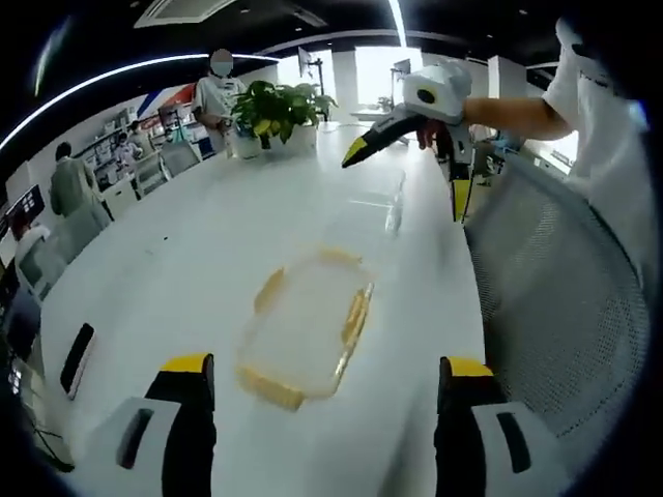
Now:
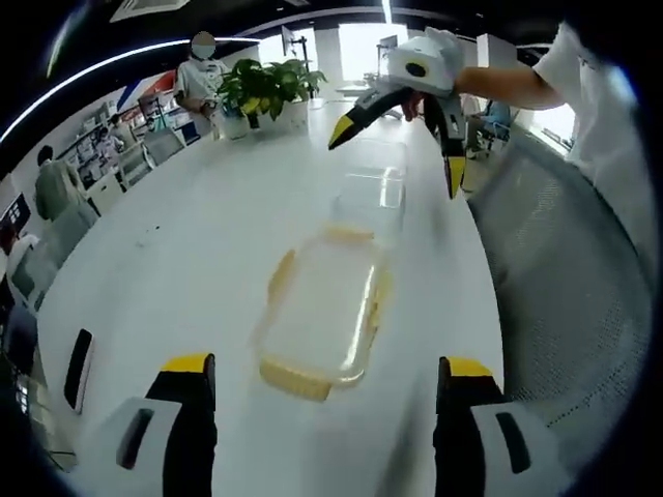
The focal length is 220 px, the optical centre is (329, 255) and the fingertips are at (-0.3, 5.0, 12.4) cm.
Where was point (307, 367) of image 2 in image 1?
[287, 378]
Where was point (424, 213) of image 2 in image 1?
[417, 238]
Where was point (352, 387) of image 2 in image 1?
[326, 399]
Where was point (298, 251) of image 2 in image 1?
[288, 269]
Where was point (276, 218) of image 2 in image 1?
[274, 238]
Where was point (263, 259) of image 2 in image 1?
[257, 275]
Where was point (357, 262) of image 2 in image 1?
[344, 283]
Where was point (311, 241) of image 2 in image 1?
[303, 262]
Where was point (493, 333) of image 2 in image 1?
[477, 357]
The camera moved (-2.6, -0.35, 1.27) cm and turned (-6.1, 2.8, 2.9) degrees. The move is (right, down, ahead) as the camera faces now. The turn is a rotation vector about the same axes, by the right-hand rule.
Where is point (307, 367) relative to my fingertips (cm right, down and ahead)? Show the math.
In image 1: (287, 378)
Lens distortion: too large to triangulate
Estimated depth ≈ 17.7 cm
Right of the camera ≈ -1.9 cm
Down from the camera ≈ 9.9 cm
Offset = (right, down, depth) − fingertips = (-1.9, 9.9, 17.7) − (-0.3, 5.0, 12.4) = (-1.6, 4.9, 5.3) cm
Between the fingers? no
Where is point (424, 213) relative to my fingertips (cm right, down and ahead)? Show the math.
In image 1: (417, 238)
Lens distortion: too large to triangulate
Estimated depth ≈ 31.6 cm
Right of the camera ≈ 14.8 cm
Down from the camera ≈ -6.6 cm
Offset = (right, down, depth) − fingertips = (14.8, -6.6, 31.6) − (-0.3, 5.0, 12.4) = (15.1, -11.6, 19.2) cm
Between the fingers? no
